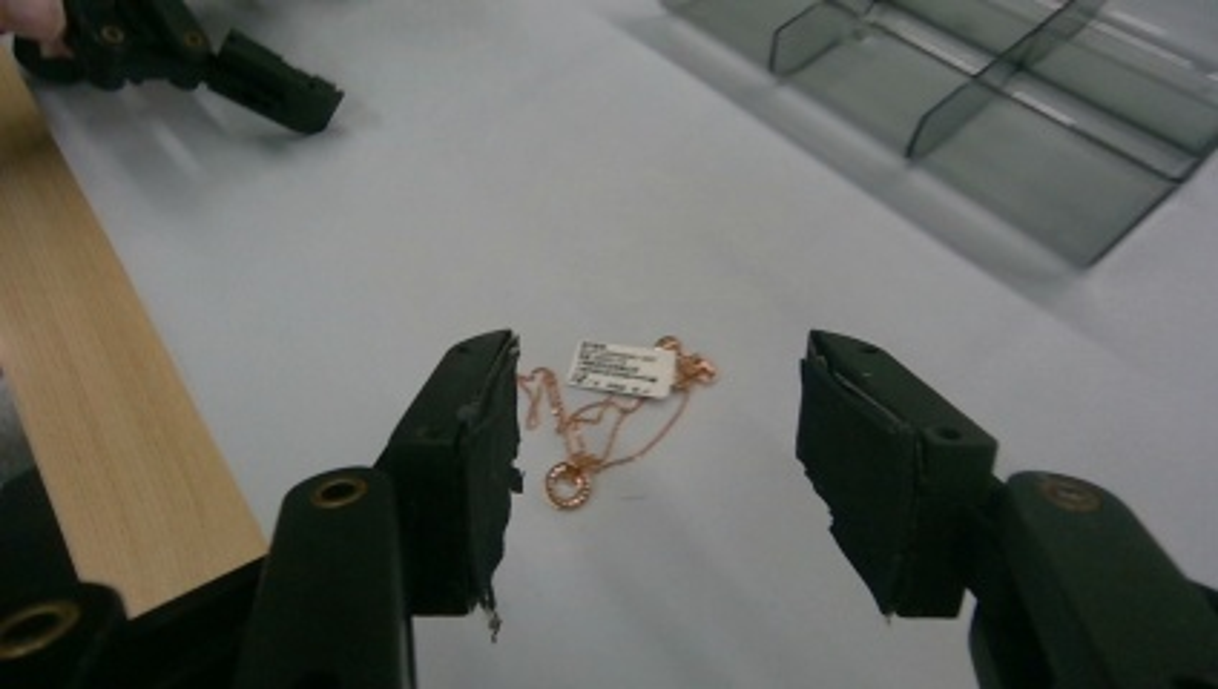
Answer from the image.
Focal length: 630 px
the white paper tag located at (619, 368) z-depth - 18.2 cm
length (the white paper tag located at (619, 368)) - 3.0 cm
